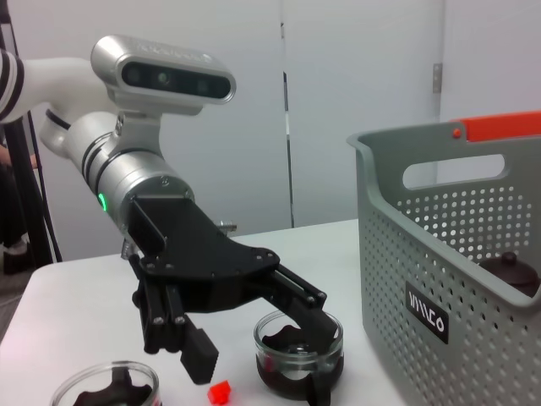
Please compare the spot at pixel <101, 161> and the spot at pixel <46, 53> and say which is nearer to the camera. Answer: The spot at pixel <101, 161>.
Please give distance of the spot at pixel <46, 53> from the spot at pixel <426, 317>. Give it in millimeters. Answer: About 654 mm.
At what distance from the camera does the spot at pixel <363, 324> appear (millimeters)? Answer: About 486 mm.
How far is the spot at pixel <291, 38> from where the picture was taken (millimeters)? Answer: About 765 mm.
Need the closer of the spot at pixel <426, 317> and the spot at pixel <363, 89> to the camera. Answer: The spot at pixel <426, 317>.
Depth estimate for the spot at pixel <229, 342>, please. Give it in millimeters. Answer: About 502 mm.
